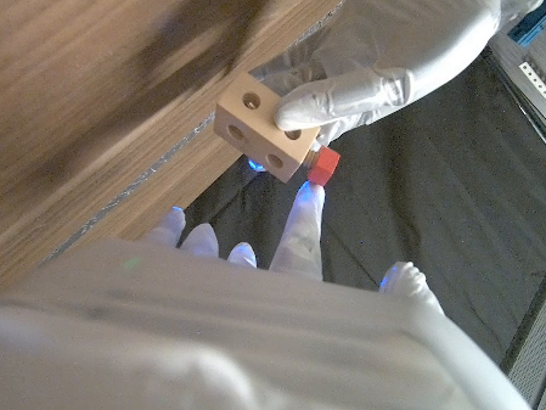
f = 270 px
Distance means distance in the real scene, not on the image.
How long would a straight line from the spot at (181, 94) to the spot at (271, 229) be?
about 382 millimetres
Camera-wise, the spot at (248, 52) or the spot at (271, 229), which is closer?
the spot at (248, 52)
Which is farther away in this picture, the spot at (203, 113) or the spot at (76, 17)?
the spot at (203, 113)
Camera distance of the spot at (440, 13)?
about 160 millimetres
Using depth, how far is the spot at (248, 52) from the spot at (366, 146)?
about 487 millimetres
